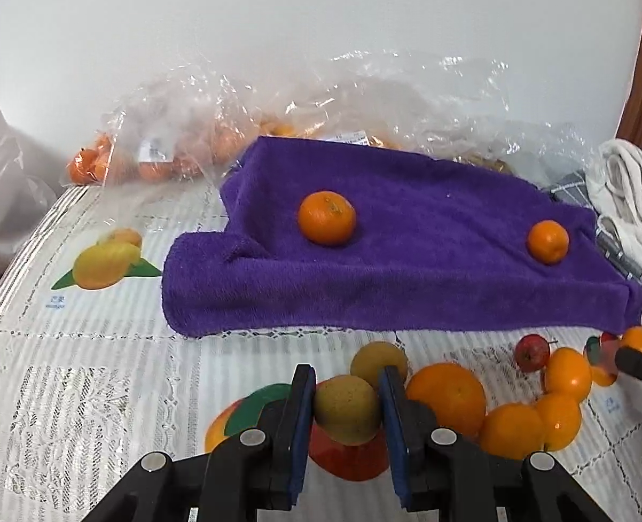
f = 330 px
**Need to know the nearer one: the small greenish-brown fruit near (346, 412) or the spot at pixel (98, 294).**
small greenish-brown fruit near (346, 412)

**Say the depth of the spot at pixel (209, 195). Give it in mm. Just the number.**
285

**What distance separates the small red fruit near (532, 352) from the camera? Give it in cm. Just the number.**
16.1

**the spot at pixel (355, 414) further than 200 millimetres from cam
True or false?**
False

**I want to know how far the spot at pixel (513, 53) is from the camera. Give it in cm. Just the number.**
37.3

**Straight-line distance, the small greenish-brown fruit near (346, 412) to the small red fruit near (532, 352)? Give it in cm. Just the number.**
13.4

